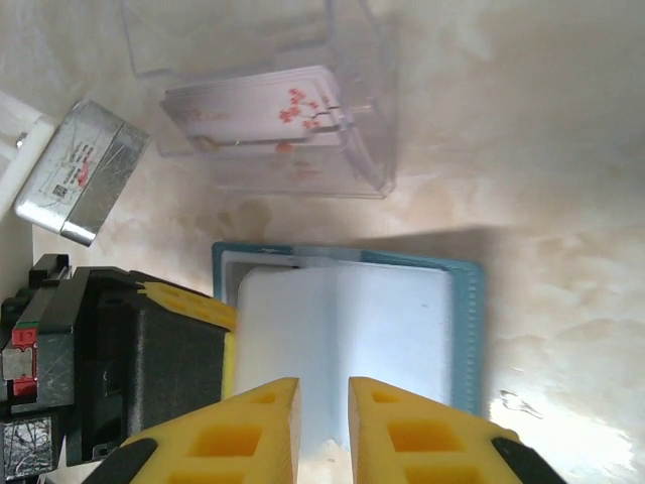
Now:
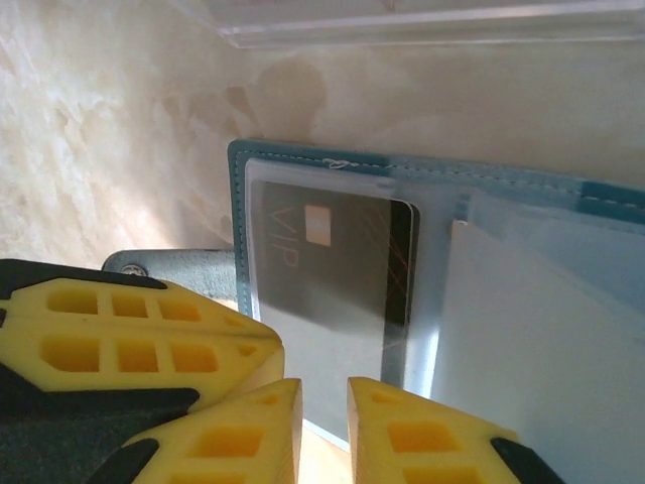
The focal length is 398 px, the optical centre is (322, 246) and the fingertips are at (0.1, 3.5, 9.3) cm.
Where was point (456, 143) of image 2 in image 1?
[329, 238]
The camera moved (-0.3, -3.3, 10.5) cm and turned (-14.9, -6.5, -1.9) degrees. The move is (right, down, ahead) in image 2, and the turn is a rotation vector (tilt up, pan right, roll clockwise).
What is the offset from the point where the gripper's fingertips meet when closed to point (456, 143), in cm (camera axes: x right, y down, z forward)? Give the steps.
In image 1: (329, 238)
Lens distortion: small
Without the rotation = (329, 238) rotated by (14.9, 6.5, 1.9) degrees = (378, 132)
Parallax in x = 378 - 456 = -78 px
Pixels from centre = 378 - 322 = 56 px
Depth = (focal length × move right - pixels from centre × move ahead) / parallax = (398 × (-0.3) - 56 × 10.5) / (-78) = (-119.4 - 588) / (-78) = -707.4 / (-78) = 9.1 cm
Right of the camera = (x - centre x) × depth / focal length = (456 - 322) × 9.1 / 398 = 3.1 cm
Down from the camera = (y - centre y) × depth / focal length = (143 - 246) × 9.1 / 398 = -2.4 cm
From the fingertips = (right, down, depth) - fingertips = (3.1, -2.4, 9.1) - (0.1, 3.5, 9.3) = (3.0, -5.9, -0.2) cm
Between the fingers? no
